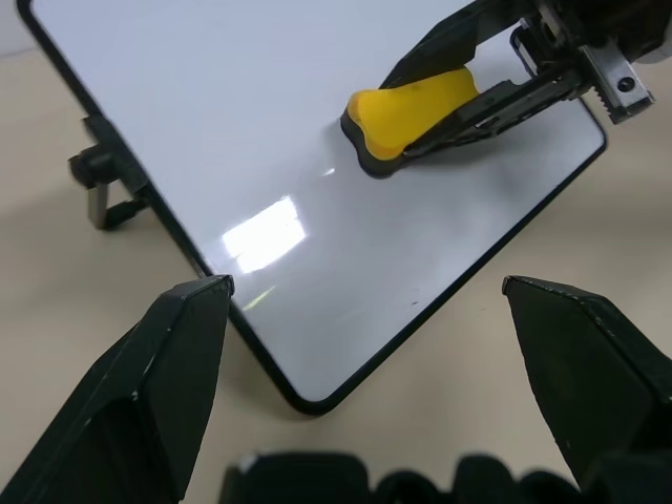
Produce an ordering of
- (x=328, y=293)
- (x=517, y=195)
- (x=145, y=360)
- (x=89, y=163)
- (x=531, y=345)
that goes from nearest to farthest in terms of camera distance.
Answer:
(x=145, y=360), (x=531, y=345), (x=89, y=163), (x=328, y=293), (x=517, y=195)

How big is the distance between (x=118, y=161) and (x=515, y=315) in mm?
142

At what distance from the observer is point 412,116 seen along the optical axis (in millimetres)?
188

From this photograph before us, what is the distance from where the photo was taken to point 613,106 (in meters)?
0.156

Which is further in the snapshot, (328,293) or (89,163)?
(328,293)

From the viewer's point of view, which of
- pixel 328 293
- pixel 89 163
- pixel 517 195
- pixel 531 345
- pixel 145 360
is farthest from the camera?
pixel 517 195

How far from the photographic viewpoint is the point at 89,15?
168 mm

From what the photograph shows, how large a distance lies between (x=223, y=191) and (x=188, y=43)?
0.072m

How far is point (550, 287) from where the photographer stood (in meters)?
0.087

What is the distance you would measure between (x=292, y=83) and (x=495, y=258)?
14.4 cm

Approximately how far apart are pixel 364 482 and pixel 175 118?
16.4cm

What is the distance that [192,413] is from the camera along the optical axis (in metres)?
0.075

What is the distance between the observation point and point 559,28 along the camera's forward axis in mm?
164

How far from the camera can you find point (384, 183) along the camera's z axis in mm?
205

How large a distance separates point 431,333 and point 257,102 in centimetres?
13.5

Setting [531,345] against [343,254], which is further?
[343,254]

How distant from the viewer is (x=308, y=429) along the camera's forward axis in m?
0.165

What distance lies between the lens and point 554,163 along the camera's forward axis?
264 millimetres

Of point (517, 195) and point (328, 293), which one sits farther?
point (517, 195)

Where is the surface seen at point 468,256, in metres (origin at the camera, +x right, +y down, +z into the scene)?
(0.069, 0.001, 0.212)

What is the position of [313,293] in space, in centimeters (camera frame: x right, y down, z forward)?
(-0.9, 1.6, 17.4)

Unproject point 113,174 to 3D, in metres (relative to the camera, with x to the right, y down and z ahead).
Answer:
(-0.082, -0.030, 0.152)
